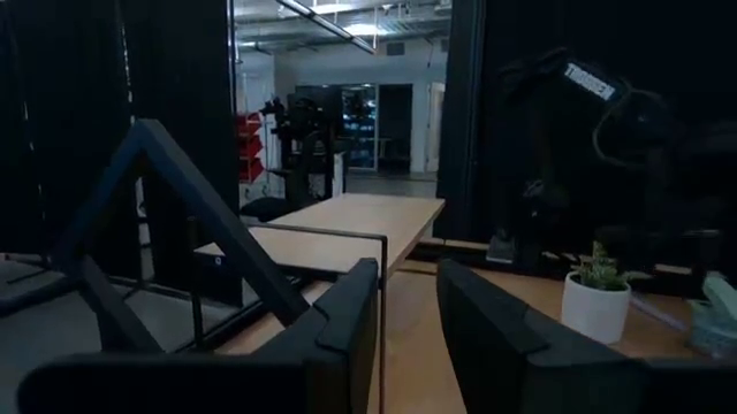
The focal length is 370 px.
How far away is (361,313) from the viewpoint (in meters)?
0.071

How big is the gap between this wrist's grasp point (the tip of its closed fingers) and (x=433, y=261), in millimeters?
665

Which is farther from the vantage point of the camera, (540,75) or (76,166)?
(76,166)

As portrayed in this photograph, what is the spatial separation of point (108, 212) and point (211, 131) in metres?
1.583

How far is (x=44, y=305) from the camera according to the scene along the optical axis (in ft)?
0.988

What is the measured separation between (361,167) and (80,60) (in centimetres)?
278.2

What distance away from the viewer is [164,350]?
0.318 metres

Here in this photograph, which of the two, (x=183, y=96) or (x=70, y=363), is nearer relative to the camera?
(x=70, y=363)

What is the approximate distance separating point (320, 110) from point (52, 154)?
5.990ft

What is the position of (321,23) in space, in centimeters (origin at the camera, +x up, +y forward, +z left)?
(205.5, 406.8, 54.1)

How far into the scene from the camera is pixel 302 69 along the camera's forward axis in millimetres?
4332

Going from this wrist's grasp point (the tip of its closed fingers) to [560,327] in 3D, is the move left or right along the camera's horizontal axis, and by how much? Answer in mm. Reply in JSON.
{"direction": "right", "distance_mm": 24}

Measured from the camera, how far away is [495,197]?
1139 millimetres

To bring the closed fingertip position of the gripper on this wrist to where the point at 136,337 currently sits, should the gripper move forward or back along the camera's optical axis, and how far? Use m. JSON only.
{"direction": "forward", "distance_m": 0.197}

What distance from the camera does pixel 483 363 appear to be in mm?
74

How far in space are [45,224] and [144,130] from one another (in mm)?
2732

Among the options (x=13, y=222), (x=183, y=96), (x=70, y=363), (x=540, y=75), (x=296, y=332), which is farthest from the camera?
(x=13, y=222)

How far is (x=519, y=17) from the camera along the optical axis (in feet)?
3.327

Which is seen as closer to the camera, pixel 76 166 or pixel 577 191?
pixel 577 191

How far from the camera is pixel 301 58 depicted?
431.2 centimetres

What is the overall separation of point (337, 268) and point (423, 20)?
4.203 m

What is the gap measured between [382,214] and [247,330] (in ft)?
0.788

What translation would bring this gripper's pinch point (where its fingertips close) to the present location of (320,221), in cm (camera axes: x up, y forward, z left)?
(0.5, 36.6, 7.4)

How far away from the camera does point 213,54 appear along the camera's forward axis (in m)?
1.630

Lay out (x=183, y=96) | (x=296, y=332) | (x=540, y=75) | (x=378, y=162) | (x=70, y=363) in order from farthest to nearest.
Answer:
(x=378, y=162)
(x=183, y=96)
(x=540, y=75)
(x=296, y=332)
(x=70, y=363)

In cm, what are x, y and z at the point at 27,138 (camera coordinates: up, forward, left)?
(41.6, 212.7, 198.5)

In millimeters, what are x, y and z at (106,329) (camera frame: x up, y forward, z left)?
(-100, 309, 222)
